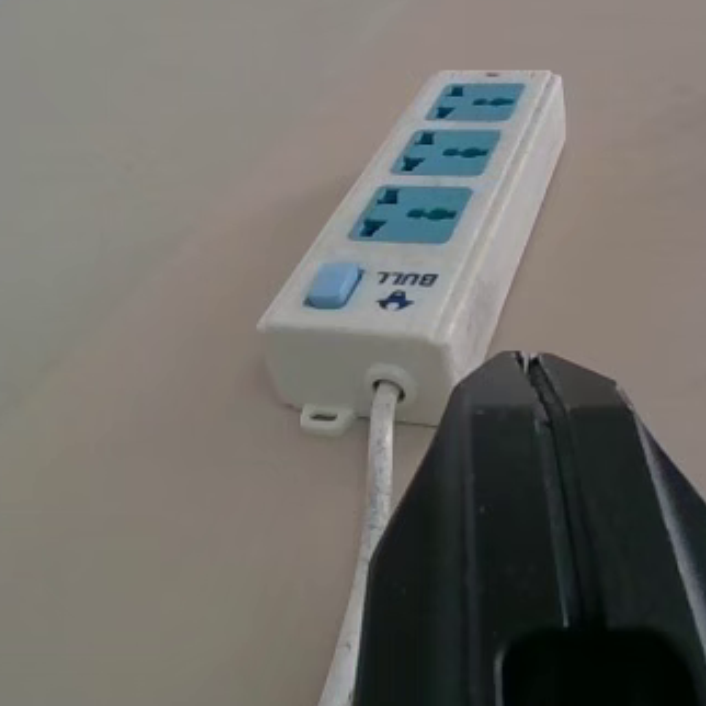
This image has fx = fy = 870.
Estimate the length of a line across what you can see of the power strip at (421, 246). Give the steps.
Real span: about 6.0 cm
Opposite edges: (348, 195), (503, 303)
Span in the image = sqrt((503 - 348)^2 + (303 - 195)^2) = 189 px
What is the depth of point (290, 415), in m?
0.26
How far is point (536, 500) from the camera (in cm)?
6.6
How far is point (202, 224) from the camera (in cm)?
35.2
